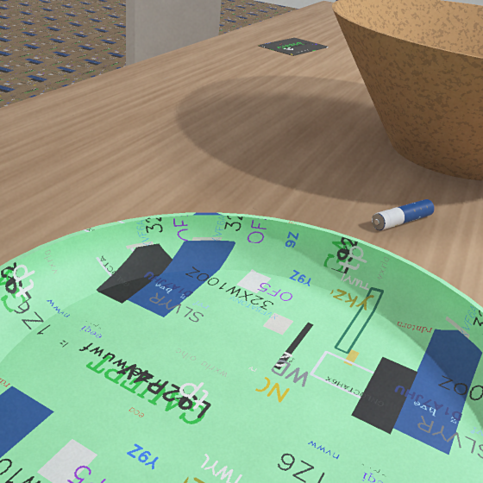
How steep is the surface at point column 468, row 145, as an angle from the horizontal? approx. 55 degrees
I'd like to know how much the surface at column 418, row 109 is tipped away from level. approx. 55 degrees
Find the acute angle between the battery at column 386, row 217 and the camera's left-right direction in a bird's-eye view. approx. 34 degrees
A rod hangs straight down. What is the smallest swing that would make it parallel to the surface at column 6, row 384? approx. 90 degrees
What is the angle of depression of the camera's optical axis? approx. 32 degrees
